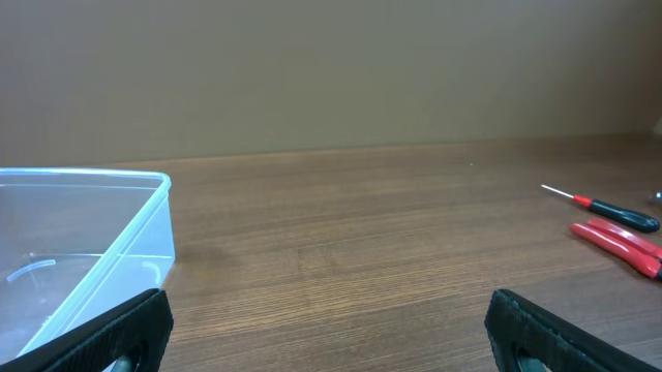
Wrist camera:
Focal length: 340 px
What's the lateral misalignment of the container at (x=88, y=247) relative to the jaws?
left 26.5 centimeters
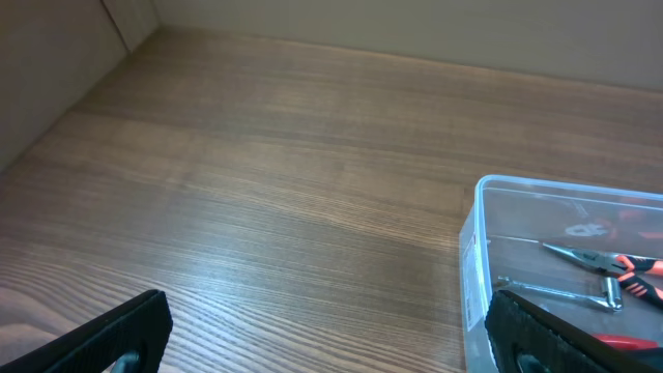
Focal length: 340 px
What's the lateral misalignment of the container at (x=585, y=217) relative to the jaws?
right 27.2 centimeters
